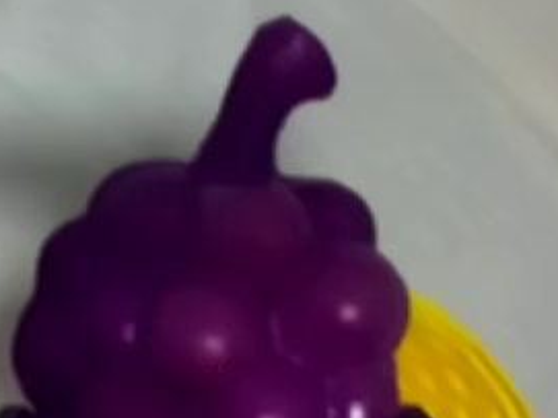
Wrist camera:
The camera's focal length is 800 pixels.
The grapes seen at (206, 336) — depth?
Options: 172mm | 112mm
112mm
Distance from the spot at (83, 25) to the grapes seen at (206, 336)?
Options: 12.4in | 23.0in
12.4in
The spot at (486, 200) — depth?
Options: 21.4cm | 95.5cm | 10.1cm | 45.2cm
45.2cm
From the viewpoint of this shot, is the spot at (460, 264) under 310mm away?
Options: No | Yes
No
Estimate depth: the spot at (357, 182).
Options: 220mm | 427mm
427mm
